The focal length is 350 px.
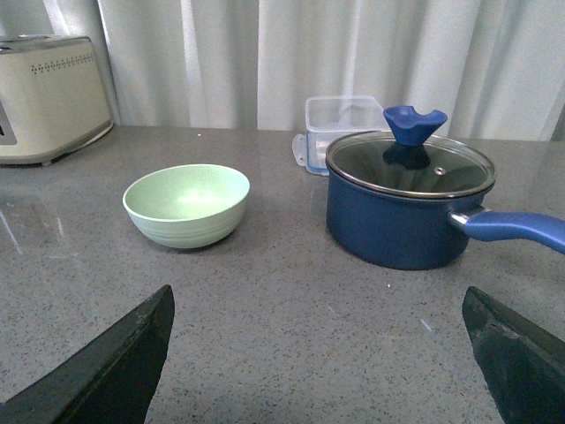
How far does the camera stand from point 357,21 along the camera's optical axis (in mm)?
634

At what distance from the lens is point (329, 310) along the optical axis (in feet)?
1.024

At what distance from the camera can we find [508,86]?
67.1 centimetres

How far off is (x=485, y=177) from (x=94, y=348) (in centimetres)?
35.6

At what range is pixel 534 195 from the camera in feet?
1.654

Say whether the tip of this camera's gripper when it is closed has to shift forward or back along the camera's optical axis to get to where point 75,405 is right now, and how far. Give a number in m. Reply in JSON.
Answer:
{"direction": "back", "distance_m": 0.041}

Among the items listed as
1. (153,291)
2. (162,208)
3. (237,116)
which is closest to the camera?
(153,291)

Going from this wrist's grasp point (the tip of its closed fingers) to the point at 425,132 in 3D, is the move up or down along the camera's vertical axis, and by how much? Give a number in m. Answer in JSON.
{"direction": "up", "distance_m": 0.104}

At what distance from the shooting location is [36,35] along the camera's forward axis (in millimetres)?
686

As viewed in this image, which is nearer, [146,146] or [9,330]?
[9,330]

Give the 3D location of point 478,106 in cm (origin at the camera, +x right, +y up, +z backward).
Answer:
(40.5, 22.8, -72.4)

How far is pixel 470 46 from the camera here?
0.653 meters

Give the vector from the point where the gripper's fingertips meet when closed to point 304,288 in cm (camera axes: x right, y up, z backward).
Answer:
(1.2, -4.7, -23.7)

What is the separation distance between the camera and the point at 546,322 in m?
0.300

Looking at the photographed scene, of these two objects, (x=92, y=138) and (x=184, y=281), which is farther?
(x=92, y=138)

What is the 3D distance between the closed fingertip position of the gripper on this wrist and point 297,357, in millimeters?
191

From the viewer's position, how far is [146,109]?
0.765 m

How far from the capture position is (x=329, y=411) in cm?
23.4

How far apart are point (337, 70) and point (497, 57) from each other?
304mm

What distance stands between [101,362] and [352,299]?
0.279 meters

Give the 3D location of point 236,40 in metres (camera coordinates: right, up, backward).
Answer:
(-0.093, 0.349, -0.692)

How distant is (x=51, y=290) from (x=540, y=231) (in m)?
0.422

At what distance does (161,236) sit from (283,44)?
19.28 inches

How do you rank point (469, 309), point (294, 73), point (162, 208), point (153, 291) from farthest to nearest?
point (294, 73) > point (162, 208) > point (153, 291) > point (469, 309)

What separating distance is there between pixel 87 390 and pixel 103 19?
0.788m

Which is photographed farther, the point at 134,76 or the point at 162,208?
the point at 134,76

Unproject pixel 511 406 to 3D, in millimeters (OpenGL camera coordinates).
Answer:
(54, -45, -82)
